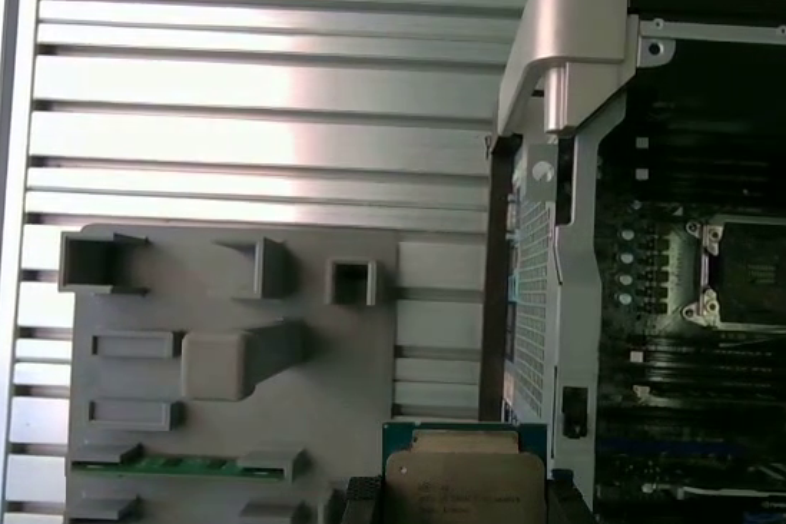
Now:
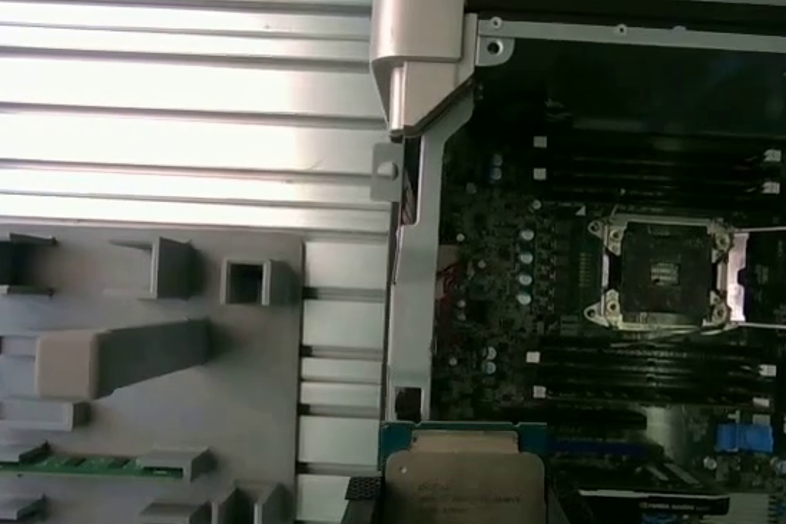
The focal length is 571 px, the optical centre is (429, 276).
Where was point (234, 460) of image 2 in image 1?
[326, 461]
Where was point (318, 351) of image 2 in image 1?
[411, 351]
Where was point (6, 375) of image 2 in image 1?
[101, 376]
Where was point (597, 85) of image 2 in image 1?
[724, 86]
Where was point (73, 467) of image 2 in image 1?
[171, 467]
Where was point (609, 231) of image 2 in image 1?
[707, 231]
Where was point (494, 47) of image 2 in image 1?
[655, 49]
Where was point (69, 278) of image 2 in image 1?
[161, 278]
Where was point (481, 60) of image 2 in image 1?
[643, 61]
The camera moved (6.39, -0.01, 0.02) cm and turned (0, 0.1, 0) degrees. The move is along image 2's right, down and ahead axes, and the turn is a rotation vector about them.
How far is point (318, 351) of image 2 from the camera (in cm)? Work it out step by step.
In image 1: (411, 351)
Lens distortion: small
With the camera's turn undone = (411, 351) rotated by (0, -0.1, 0) degrees = (410, 351)
Parallax in x = 410 - 318 = 92 px
Pixels from centre = 410 - 429 = -19 px
Depth = (focal length × move right - pixels from centre × move ahead) / parallax = (571 × 6.39 - (-19) × 0.02) / 92 = (3648.69 - (-0.38)) / 92 = 3649.07 / 92 = 39.7 cm
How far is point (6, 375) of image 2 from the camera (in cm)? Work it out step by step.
In image 1: (101, 376)
Lens distortion: small
With the camera's turn undone = (101, 376) rotated by (0, -0.1, 0) degrees = (100, 376)
Parallax in x = 100 - 6 = 94 px
Pixels from centre = 100 - 429 = -329 px
Depth = (focal length × move right - pixels from centre × move ahead) / parallax = (571 × 6.39 - (-329) × 0.02) / 94 = (3648.69 - (-6.58)) / 94 = 3655.27 / 94 = 38.9 cm
